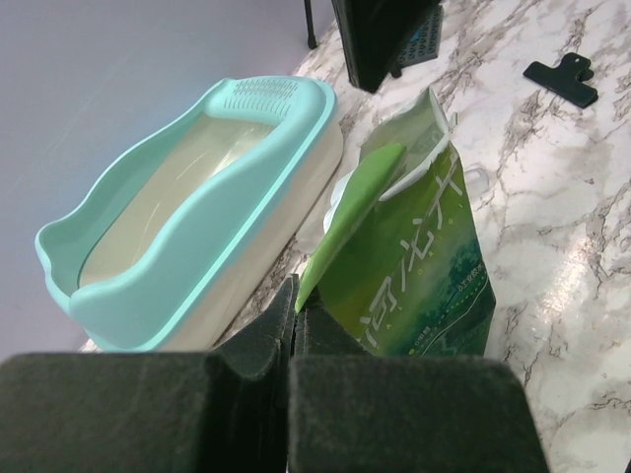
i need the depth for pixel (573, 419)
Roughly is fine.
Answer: around 30 centimeters
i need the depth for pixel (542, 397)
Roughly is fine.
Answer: around 32 centimeters
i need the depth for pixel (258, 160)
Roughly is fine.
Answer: around 47 centimeters
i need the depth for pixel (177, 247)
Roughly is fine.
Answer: around 43 centimeters
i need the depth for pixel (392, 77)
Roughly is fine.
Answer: around 63 centimeters
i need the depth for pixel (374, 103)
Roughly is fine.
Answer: around 62 centimeters
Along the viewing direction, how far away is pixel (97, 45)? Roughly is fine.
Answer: around 57 centimeters
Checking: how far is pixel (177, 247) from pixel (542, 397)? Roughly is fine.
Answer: around 38 centimeters
